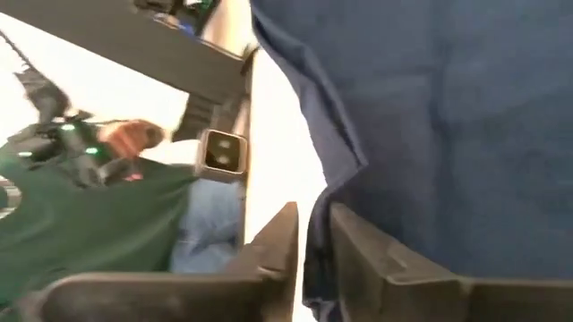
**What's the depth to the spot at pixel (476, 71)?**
12.3 centimetres

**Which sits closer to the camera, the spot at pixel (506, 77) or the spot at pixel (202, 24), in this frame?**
the spot at pixel (506, 77)

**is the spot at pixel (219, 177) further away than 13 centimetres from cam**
yes

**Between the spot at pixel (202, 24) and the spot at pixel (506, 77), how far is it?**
65.8 centimetres

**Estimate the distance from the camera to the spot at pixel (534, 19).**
11.1 centimetres

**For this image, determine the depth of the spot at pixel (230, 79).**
40.8 centimetres

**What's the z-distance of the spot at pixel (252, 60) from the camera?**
36.8 centimetres

